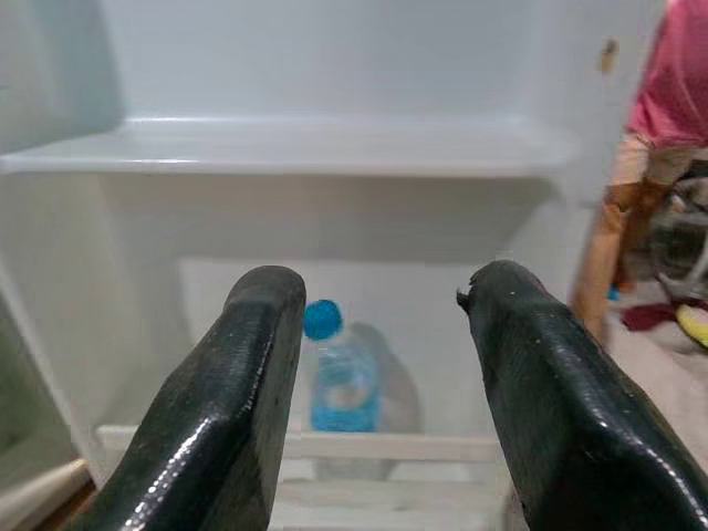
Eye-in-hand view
How far does the spot at pixel (32, 222) lie from the point of view of this shot? Report lengths in inches. A rough figure will do.
Answer:
11 inches
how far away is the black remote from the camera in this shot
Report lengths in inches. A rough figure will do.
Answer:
Not in frame
How far are the spot at pixel (556, 222) and the spot at pixel (393, 345) from each other? Report lengths in inches. A rough figure will do.
Answer:
6 inches
How far is the bottle from where the picture was taken? Report lengths in inches. A rough figure will do.
Answer:
12 inches
